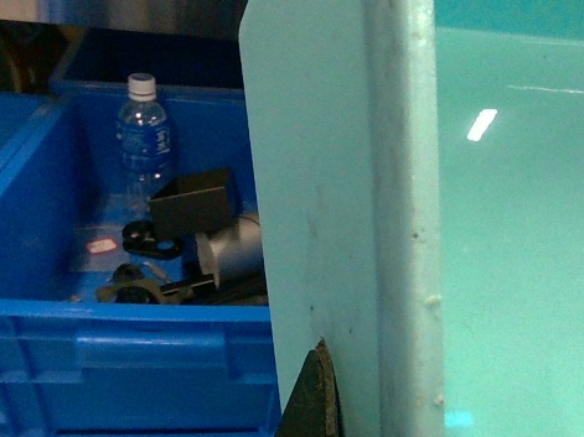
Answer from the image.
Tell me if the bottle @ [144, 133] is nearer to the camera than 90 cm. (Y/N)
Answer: Y.
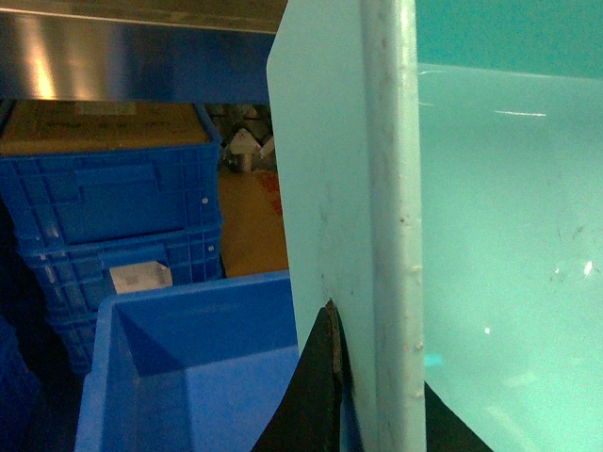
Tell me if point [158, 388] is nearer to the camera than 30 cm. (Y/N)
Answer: N.
